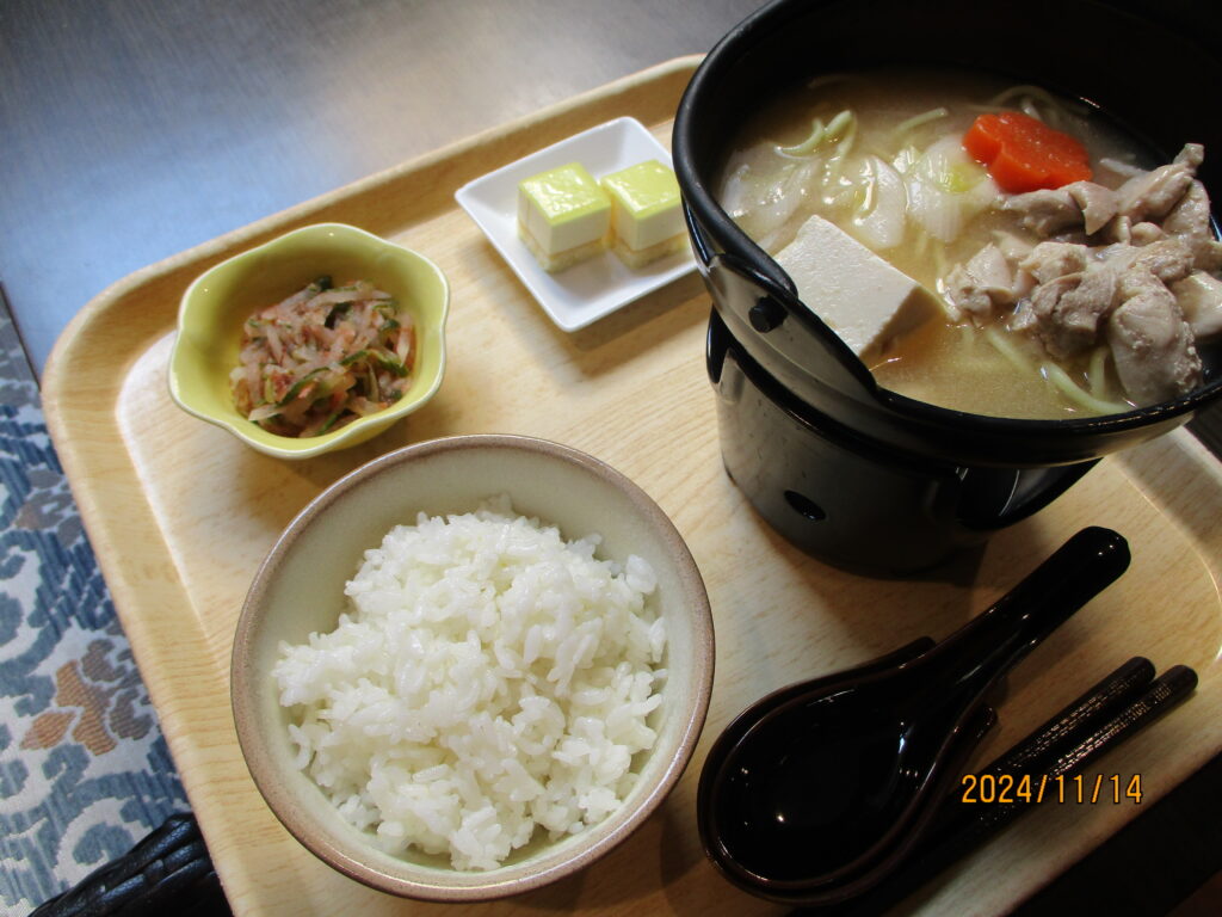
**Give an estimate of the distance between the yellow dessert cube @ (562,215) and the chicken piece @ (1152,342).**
9.1 in

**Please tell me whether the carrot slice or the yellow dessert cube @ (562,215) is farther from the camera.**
the yellow dessert cube

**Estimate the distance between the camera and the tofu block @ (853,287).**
13.0 in

